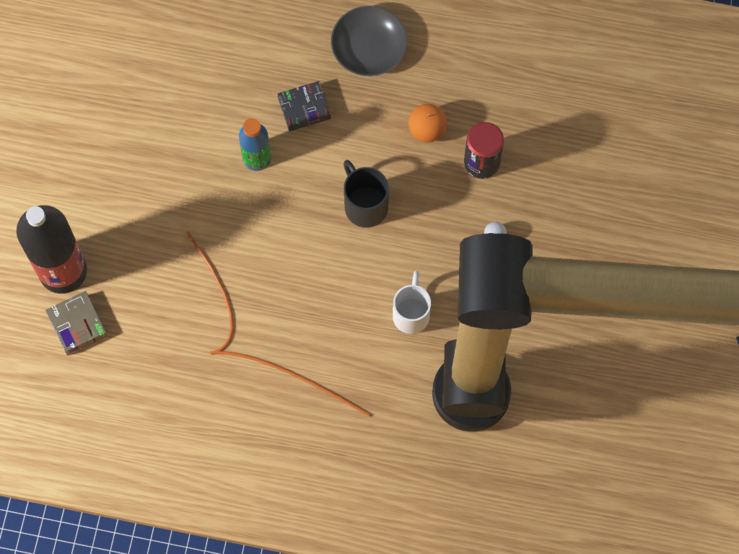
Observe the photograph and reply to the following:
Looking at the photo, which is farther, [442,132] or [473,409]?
[442,132]

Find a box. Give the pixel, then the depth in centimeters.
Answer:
(304, 106), 372.9 centimeters

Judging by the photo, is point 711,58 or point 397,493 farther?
point 711,58

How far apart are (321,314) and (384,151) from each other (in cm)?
32.9

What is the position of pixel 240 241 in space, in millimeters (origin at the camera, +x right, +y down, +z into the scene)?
(-232, -64, 3681)

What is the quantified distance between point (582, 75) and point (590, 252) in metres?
0.34

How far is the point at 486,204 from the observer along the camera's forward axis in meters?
3.70

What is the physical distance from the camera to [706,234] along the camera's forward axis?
368.3cm

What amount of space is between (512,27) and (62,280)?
0.96 m

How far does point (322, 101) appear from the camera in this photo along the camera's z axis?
12.244 feet

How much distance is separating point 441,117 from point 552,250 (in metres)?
0.31

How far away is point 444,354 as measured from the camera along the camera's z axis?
349.4 centimetres

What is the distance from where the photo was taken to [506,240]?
114.39 inches

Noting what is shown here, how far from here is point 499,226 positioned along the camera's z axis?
3.65 meters

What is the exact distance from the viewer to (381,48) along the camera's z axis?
3785 mm

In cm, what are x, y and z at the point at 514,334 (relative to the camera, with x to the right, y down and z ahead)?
(25.7, 10.2, 363.0)

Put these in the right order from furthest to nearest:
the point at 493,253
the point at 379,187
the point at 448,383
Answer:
the point at 379,187 > the point at 448,383 > the point at 493,253

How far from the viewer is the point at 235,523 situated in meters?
3.53
